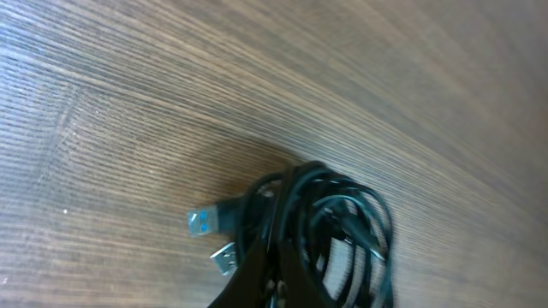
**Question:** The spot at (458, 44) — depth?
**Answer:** around 23.3 cm

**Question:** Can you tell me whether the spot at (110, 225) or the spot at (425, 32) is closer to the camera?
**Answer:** the spot at (110, 225)

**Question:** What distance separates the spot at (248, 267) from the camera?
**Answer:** around 7.2 cm

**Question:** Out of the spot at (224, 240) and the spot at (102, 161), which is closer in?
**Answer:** the spot at (102, 161)

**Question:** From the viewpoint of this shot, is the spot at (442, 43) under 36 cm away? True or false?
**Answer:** true

